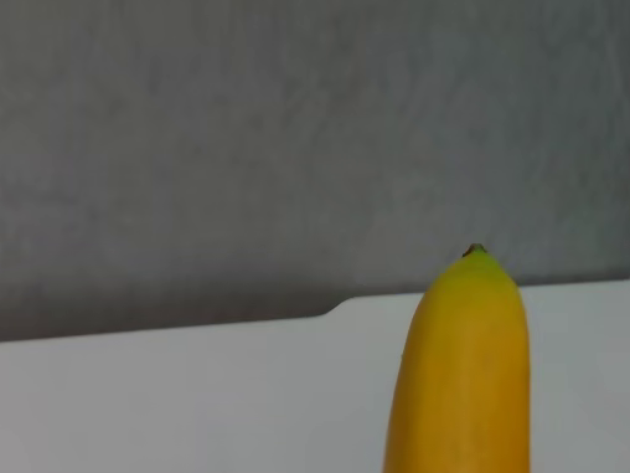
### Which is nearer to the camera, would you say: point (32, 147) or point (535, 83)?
Point (32, 147).

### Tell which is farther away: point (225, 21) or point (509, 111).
Point (509, 111).

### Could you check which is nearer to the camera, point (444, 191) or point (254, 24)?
Point (254, 24).

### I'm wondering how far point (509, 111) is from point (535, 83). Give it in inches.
About 1.2 in.

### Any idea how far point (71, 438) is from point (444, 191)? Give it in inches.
About 15.1 in.

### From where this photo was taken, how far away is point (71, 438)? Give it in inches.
About 18.8 in.

